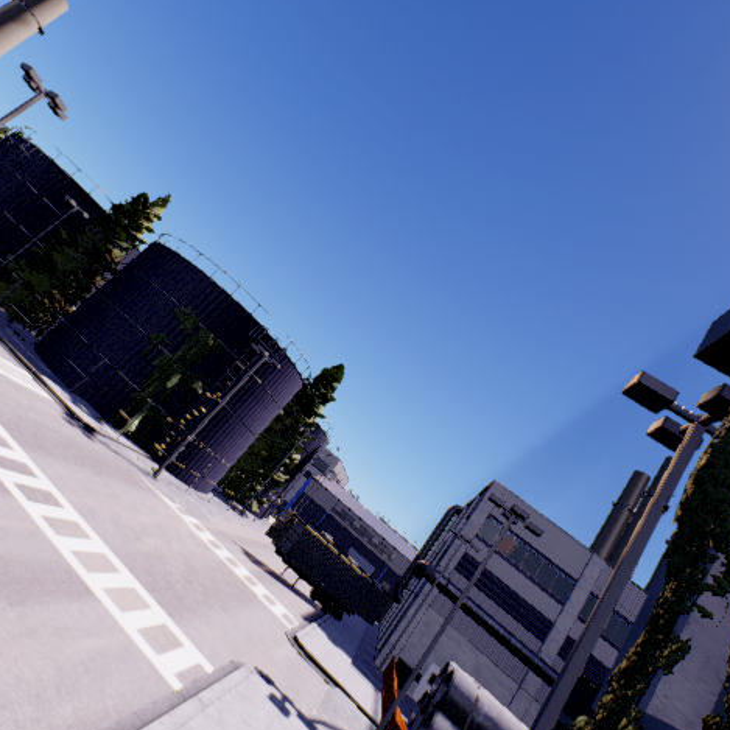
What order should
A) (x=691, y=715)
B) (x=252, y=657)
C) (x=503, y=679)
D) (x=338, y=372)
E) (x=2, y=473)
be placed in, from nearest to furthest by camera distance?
(x=691, y=715)
(x=2, y=473)
(x=252, y=657)
(x=503, y=679)
(x=338, y=372)

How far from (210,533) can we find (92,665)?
21254 mm

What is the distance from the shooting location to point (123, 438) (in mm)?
33141

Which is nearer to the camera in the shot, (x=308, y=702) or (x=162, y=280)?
(x=308, y=702)

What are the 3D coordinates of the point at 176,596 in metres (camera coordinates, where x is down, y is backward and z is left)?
(7.45, -16.94, 6.22)

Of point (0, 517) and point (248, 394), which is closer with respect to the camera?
point (0, 517)

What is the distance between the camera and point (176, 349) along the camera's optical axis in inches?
1400

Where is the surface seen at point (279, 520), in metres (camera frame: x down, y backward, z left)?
(10.68, -36.18, 6.15)

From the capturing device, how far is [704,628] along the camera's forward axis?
5284 mm

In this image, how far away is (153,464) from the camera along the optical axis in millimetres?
34437

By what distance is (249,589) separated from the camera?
26.1m

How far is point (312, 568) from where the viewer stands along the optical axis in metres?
36.2

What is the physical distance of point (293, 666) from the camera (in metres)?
20.7

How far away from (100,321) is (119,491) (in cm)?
1834

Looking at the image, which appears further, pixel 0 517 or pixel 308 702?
pixel 308 702

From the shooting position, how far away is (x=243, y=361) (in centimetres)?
3778

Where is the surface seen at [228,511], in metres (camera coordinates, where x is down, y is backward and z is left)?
(12.35, -44.28, 12.02)

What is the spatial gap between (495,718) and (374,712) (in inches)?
213

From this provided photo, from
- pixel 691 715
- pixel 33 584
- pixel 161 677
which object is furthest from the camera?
pixel 161 677

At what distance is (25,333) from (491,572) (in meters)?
40.9

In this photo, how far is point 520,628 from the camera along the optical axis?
1424 inches

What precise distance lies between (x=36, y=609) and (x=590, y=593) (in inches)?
1422

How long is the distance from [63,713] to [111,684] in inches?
70.5
